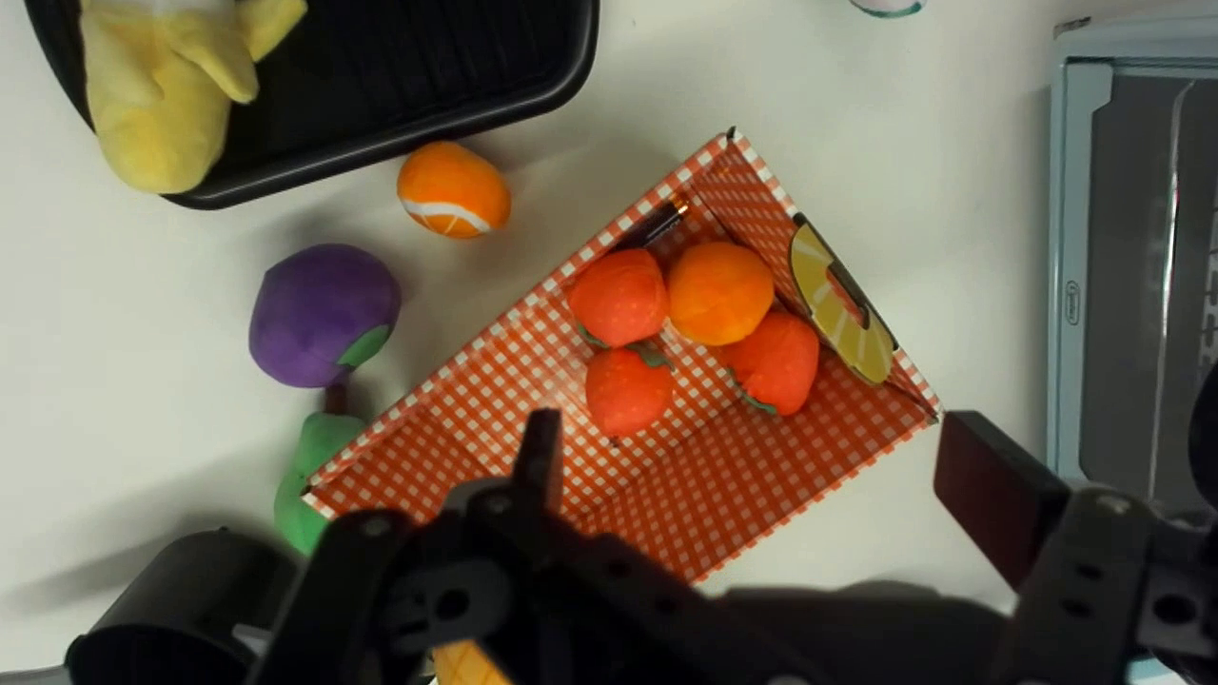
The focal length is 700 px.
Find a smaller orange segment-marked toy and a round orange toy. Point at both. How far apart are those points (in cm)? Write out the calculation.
Smaller orange segment-marked toy: at (453, 191), depth ≈ 33.8 cm
Round orange toy: at (719, 294), depth ≈ 36.3 cm
Gap across the image ≈ 14.1 cm
Depth gap = 36.3 - 33.8 = 2.5 cm
Straight-line distance = √(gap across the image² + depth gap²) = √(14.1² + 2.5²) = 14.3 cm
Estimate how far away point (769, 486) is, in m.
0.380
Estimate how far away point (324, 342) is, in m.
0.348
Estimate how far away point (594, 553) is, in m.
0.095
